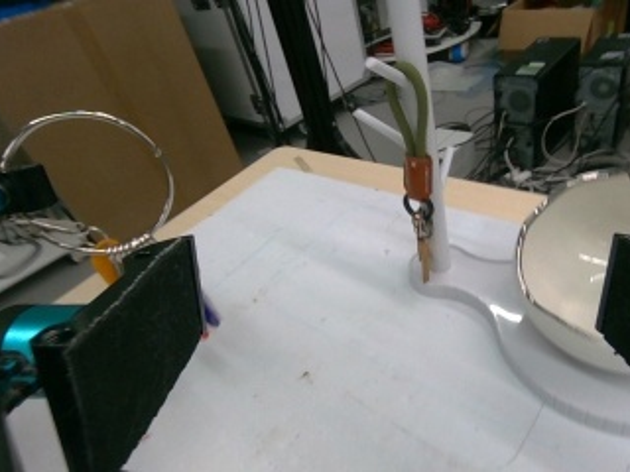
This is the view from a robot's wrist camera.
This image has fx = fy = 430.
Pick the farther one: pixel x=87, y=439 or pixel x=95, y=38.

pixel x=95, y=38

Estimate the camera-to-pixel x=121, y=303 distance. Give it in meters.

0.07

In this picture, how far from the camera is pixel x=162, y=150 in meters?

1.93

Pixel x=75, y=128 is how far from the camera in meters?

1.70

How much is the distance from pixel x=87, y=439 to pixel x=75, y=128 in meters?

1.90

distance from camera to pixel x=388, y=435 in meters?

0.29

